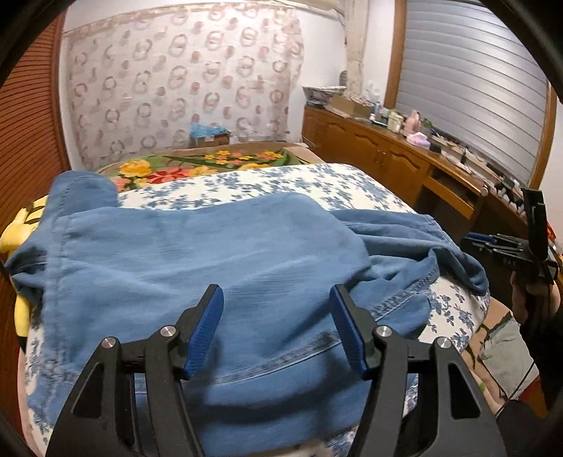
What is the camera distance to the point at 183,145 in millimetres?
1740

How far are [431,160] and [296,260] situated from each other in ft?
4.158

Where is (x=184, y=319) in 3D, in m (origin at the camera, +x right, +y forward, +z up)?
(-0.039, 0.083, -0.036)

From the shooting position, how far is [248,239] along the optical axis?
21.0 centimetres

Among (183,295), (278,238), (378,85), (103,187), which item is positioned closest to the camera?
(183,295)

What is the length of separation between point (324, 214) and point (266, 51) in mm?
2057

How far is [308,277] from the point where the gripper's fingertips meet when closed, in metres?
0.045

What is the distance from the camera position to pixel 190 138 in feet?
5.616

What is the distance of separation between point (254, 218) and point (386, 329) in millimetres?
183

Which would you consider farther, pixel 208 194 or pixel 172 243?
pixel 208 194

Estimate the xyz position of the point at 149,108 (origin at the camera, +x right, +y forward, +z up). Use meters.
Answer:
(-1.082, 1.388, 1.091)

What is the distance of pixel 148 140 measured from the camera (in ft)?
5.114

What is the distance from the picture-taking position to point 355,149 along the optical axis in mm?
1535

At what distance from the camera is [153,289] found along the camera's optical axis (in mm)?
141

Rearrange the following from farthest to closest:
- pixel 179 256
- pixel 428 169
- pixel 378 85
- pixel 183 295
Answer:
pixel 378 85 > pixel 428 169 > pixel 179 256 > pixel 183 295

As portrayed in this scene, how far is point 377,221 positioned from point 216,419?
0.974ft

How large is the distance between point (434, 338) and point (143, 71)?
2181 mm

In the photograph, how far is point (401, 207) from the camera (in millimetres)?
392

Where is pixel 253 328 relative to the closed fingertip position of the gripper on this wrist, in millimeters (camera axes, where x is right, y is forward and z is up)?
(-15, 3, -26)

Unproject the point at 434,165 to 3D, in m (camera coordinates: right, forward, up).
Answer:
(0.917, 0.958, 0.412)

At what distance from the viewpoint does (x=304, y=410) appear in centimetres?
9.7

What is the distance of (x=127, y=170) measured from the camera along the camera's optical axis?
3.137ft

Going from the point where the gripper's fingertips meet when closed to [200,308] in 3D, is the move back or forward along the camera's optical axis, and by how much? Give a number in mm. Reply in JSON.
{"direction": "back", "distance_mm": 38}

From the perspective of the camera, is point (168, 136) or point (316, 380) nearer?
point (316, 380)

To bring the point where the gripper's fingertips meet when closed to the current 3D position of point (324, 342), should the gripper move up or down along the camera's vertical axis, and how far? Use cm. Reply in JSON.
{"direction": "down", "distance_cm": 3.2}

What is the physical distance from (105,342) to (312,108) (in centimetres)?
230.1

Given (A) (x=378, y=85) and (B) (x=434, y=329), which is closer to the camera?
(B) (x=434, y=329)
